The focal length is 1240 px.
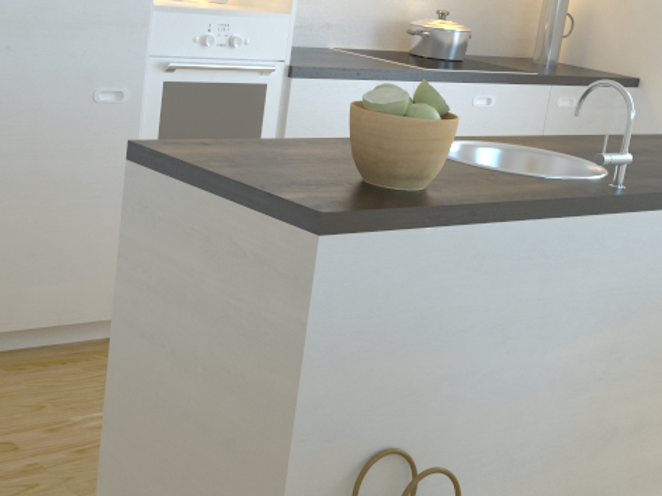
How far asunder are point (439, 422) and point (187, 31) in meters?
1.99

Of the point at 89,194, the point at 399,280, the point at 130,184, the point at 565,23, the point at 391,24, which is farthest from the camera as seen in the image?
the point at 565,23

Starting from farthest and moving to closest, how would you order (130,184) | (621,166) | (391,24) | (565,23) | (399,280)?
(565,23) > (391,24) > (621,166) > (130,184) > (399,280)

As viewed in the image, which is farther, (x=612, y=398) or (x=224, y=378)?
(x=612, y=398)

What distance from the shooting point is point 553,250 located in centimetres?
250

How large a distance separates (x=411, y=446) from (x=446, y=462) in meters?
0.12

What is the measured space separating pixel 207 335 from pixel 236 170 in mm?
312

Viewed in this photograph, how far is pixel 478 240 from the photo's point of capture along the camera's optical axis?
7.67 feet

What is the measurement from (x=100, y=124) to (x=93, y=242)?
1.25 feet

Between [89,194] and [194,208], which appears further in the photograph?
[89,194]

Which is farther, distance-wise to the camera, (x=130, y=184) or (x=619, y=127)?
(x=619, y=127)

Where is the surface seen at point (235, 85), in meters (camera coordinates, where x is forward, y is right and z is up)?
(4.16, -0.32, 0.54)

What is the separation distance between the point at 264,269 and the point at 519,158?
108 cm

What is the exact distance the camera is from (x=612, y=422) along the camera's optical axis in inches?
111

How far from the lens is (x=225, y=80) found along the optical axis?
13.5 feet

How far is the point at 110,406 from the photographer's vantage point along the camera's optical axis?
8.52 feet

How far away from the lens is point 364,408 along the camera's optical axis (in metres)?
2.26

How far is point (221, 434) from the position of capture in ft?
7.57

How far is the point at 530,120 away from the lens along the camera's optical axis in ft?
17.0

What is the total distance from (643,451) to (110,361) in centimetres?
126

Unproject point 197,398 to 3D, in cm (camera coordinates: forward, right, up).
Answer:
(236, -25, -29)

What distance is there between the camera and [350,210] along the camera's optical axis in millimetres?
2104

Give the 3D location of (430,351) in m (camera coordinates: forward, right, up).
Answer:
(2.34, 0.19, -0.19)
